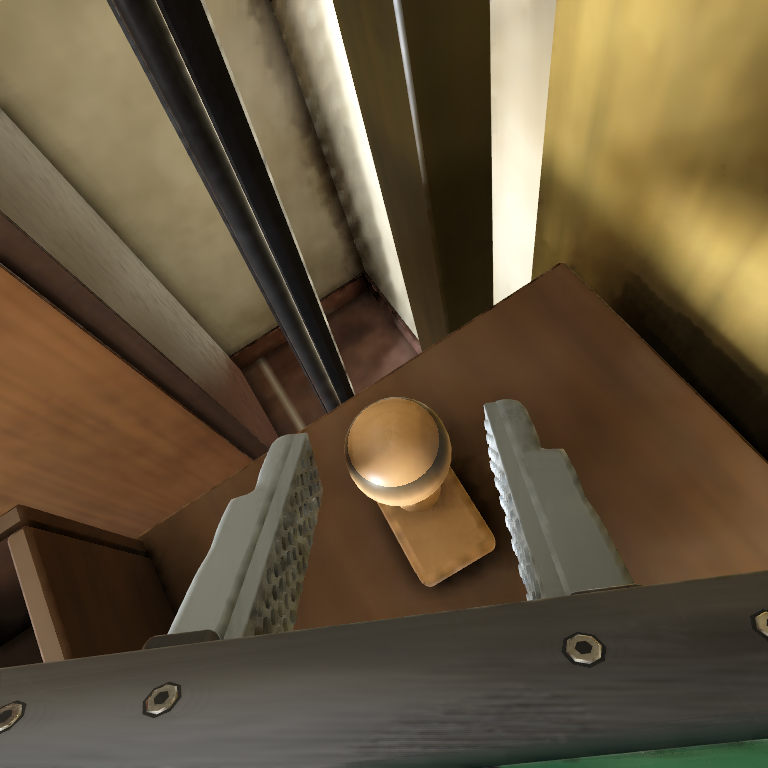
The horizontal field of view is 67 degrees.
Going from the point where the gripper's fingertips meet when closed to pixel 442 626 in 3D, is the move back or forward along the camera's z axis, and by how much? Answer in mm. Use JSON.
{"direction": "back", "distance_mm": 91}

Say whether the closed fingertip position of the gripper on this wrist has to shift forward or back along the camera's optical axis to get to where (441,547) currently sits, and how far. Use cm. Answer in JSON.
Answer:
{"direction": "forward", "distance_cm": 3.8}

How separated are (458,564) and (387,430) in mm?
69

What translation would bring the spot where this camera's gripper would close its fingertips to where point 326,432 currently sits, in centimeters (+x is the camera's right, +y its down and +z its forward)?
(-2.9, 0.3, 8.3)

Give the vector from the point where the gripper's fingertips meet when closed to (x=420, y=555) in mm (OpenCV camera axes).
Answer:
(8, 42, 39)

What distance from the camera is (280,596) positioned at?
0.12 meters

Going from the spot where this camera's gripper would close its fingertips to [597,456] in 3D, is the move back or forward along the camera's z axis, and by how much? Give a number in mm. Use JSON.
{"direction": "forward", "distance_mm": 59}

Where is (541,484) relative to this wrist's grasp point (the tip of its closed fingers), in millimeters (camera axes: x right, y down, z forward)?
(27, 2, -47)

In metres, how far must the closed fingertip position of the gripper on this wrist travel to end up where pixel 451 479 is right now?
0.05

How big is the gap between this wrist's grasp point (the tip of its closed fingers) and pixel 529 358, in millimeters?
102

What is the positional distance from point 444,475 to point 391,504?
17 millimetres

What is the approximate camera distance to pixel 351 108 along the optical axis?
2.782ft

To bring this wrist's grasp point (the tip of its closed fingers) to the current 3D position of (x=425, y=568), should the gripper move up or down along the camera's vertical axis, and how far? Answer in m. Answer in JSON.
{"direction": "down", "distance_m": 0.046}

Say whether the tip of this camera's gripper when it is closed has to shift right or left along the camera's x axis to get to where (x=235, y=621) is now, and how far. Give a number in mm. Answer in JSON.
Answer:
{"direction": "left", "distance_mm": 30}

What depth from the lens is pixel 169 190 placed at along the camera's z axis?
3.450 ft

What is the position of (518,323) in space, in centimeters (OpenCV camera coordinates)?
(5.8, -2.6, 25.2)

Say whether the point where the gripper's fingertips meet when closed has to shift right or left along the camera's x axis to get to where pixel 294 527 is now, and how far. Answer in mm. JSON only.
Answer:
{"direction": "left", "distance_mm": 25}

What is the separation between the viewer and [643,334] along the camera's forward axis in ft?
0.98

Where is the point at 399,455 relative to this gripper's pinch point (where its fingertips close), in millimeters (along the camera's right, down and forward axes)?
(0, 1, -6)
